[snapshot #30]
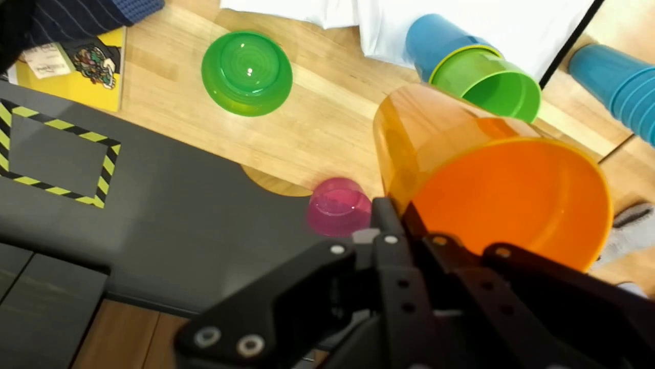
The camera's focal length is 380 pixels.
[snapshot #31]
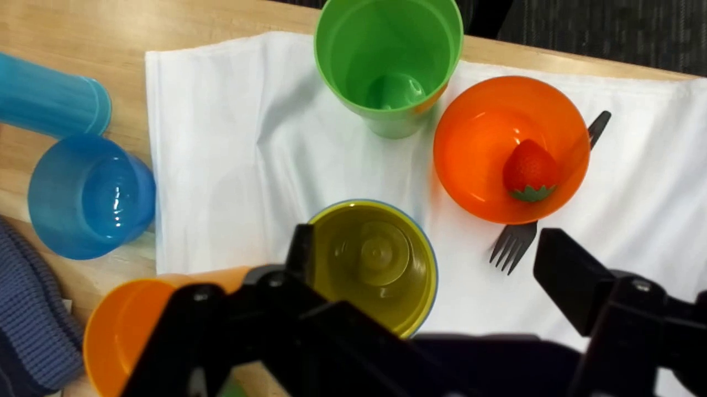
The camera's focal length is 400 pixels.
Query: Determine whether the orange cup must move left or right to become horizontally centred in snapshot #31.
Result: right
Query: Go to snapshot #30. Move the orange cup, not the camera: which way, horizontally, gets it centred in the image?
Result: left
